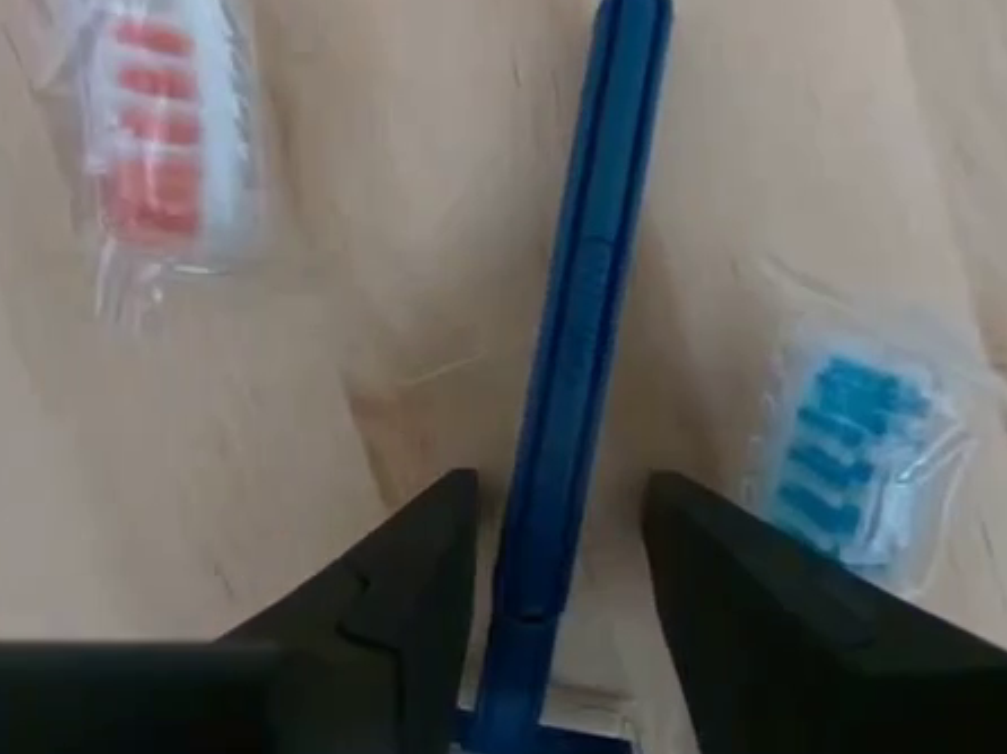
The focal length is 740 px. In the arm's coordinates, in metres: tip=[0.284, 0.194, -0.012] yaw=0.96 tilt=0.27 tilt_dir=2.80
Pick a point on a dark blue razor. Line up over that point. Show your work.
Dark blue razor: pixel (576, 326)
Where the gripper would land: (579, 498)
Gap right in the image ≈ -0.001 m
Gap up in the image ≈ 0.026 m
Image right, in the arm's axes = (cos(yaw), sin(yaw)) = (cos(0.96), sin(0.96)) = (0.574, 0.819)
Image up, in the arm's axes = (-sin(yaw), cos(yaw)) = (-0.819, 0.574)
Move = gap right × image right + gap up × image up = -0.001 × (0.574, 0.819) + 0.026 × (-0.819, 0.574) = (-0.022, 0.014) m
Target = tip + move = (0.284, 0.194) + (-0.022, 0.014) = (0.262, 0.208) m
Length of the move = √((-0.022)² + 0.014²) = 0.026 m
Already lined up (within 0.02 m)? 0.026 ≥ 0.02, so no
